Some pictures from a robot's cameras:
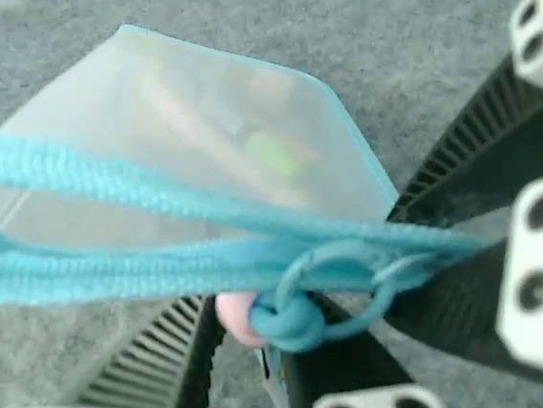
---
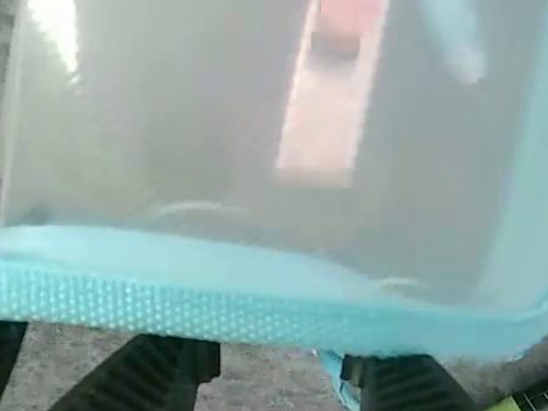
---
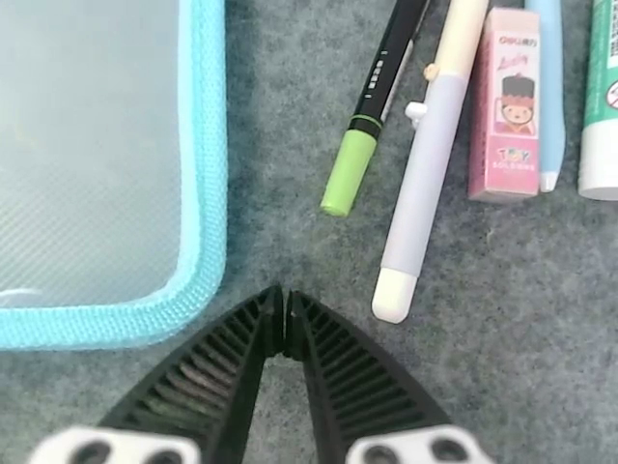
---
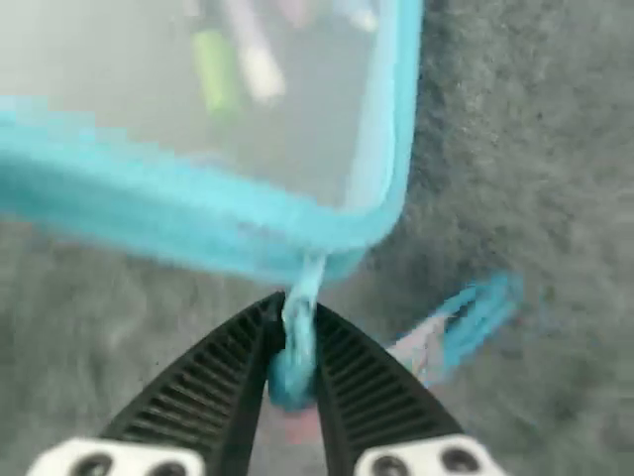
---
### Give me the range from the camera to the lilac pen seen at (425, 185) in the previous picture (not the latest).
13.5 cm

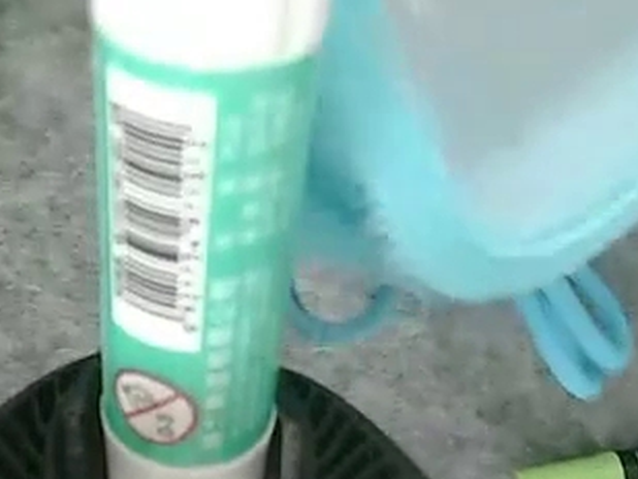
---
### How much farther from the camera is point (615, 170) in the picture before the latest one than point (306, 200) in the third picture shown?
4.8 cm

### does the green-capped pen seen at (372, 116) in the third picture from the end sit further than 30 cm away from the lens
no

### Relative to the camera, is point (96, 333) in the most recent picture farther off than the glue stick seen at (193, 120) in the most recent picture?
yes

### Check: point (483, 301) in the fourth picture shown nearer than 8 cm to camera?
no

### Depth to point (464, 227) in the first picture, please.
19.6 cm

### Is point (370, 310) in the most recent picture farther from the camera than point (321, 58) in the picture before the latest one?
yes

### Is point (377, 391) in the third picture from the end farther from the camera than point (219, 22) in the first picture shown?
no

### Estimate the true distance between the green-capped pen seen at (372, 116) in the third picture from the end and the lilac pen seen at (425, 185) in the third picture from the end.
2.7 cm

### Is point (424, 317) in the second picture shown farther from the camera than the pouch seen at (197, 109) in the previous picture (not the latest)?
no

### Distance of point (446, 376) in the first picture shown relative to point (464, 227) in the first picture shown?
6.7 cm

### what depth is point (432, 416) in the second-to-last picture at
8.5 cm

